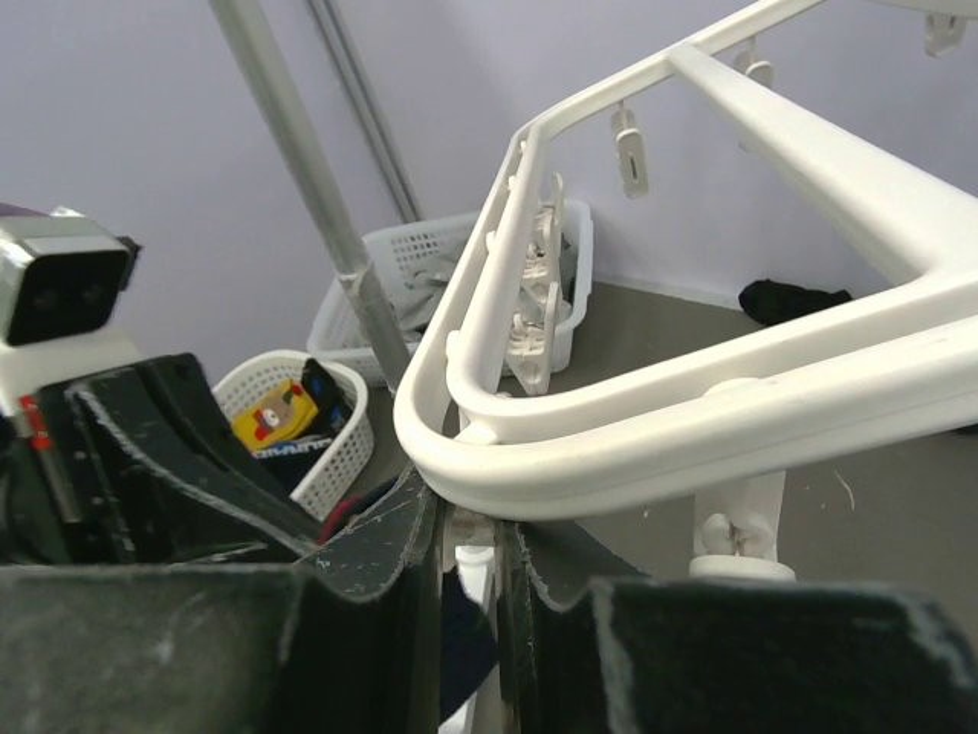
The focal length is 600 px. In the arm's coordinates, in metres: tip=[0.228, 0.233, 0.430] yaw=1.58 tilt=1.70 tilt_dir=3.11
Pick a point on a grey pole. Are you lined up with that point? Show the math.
Grey pole: at (283, 115)
Going straight down, the gripper lands at: (473, 453)
Gap right in the picture ≈ -0.085 m
Gap up in the picture ≈ 0.193 m
Picture right, in the arm's axes = (cos(yaw), sin(yaw)) = (cos(1.58), sin(1.58)) = (-0.009, 1.000)
Picture up, in the arm's axes = (-sin(yaw), cos(yaw)) = (-1.000, -0.009)
Move = gap right * picture right + gap up * picture up = -0.085 * (-0.009, 1.000) + 0.193 * (-1.000, -0.009) = (-0.192, -0.087) m
Target = tip + move = (0.228, 0.233) + (-0.192, -0.087) = (0.036, 0.146) m
Distance to move = sqrt((-0.192)^2 + (-0.087)^2) = 0.211 m
Lined up (within 0.02 m)? 0.211 >= 0.02, so no
